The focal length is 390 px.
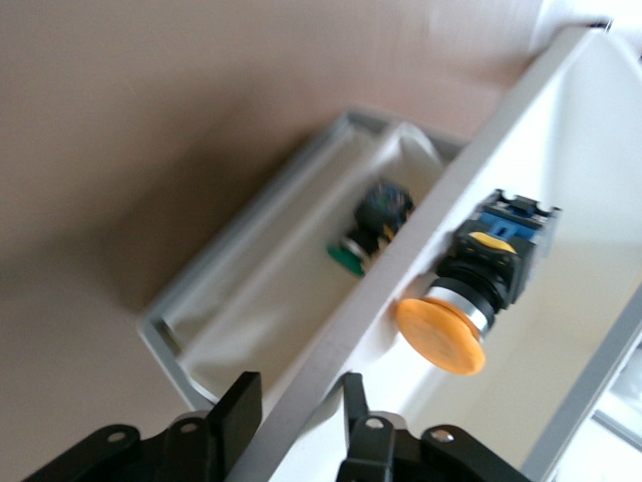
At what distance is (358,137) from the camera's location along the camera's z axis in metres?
0.35

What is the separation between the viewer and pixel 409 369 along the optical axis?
23.3 centimetres

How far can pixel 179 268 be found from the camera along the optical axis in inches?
13.26

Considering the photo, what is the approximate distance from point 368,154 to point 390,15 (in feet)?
0.51

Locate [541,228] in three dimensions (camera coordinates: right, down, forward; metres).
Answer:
(0.090, -0.007, 0.160)

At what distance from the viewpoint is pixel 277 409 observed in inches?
5.42

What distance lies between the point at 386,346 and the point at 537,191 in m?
0.15

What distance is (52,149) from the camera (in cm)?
23.0

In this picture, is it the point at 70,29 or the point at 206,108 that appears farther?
the point at 206,108

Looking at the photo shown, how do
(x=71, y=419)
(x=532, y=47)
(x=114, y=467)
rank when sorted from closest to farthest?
1. (x=114, y=467)
2. (x=71, y=419)
3. (x=532, y=47)

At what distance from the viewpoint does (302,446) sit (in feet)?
0.45

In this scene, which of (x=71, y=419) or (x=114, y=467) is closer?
(x=114, y=467)

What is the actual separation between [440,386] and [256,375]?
0.20 metres

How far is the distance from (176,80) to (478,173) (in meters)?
0.21

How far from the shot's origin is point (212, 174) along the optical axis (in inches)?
12.35

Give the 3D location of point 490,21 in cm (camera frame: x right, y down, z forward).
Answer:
(20.6, -27.7, 47.8)

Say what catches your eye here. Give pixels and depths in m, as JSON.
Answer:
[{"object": "button", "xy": [466, 302], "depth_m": 0.148}]

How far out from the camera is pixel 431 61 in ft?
1.43
